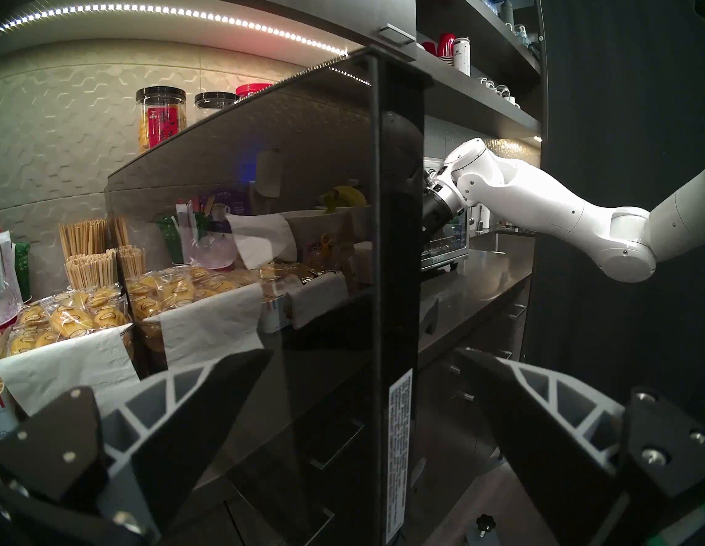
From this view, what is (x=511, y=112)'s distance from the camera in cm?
135.8

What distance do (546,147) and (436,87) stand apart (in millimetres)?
442

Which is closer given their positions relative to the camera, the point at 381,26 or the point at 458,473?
the point at 381,26

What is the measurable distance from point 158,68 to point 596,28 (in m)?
1.122

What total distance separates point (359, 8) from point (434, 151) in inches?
37.76

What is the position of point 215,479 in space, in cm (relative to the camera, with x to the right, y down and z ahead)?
(-14.3, 21.3, 27.8)

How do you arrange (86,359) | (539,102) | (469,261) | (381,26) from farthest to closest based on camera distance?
(539,102), (469,261), (381,26), (86,359)

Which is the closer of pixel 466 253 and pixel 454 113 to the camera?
pixel 466 253

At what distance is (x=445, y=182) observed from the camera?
1.634 ft

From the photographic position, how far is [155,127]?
509 millimetres

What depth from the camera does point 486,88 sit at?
1.132 metres

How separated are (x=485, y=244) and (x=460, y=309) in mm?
1129

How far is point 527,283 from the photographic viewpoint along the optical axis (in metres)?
0.954

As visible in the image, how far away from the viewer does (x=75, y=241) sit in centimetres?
53.8

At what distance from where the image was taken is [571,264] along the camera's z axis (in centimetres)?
80.4

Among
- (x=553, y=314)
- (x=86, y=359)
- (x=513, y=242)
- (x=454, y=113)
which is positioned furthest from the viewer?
(x=513, y=242)

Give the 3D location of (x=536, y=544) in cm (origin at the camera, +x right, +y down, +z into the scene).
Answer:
(60.3, 90.2, 76.0)

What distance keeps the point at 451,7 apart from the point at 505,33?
39.5cm

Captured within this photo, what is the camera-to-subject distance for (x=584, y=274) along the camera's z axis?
78.1cm

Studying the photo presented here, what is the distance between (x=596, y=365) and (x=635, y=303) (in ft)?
0.733

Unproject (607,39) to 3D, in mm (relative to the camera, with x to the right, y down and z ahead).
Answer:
(650, -606, 560)

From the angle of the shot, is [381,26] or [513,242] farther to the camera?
[513,242]

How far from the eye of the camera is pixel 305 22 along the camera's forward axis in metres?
0.549
